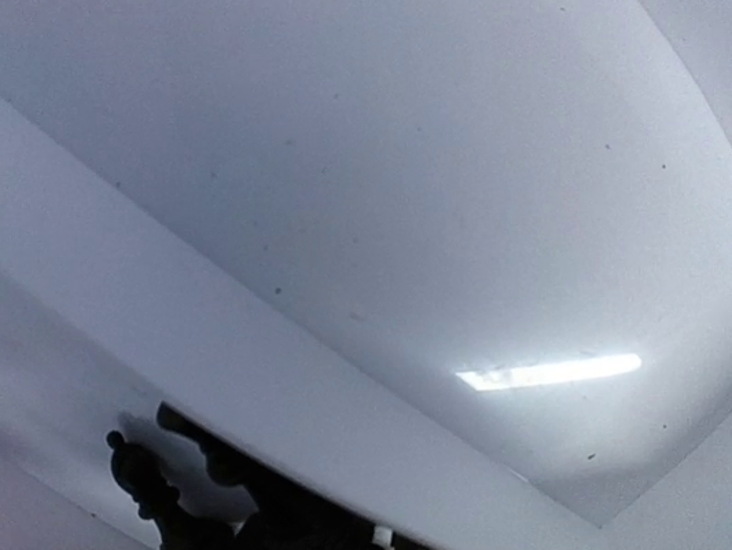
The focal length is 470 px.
Estimate the camera's range to the spot at pixel [62, 538].
0.082 m

How far away does the spot at pixel [175, 457] sit from the point where this was shot?
0.086 m

what is distance of the spot at pixel [669, 157] to the camera
0.069 m

Let me know the depth of the spot at pixel [121, 132].
0.062 m

Range to the spot at pixel [585, 286]?
0.077 m

How much distance separates the camera from the spot at pixel [181, 216]?
0.068 m

What is the distance between the camera and the spot at pixel [699, 354]?
0.086 m

Distance, the spot at pixel [121, 132] to the spot at pixel [699, 354]?
0.120 m

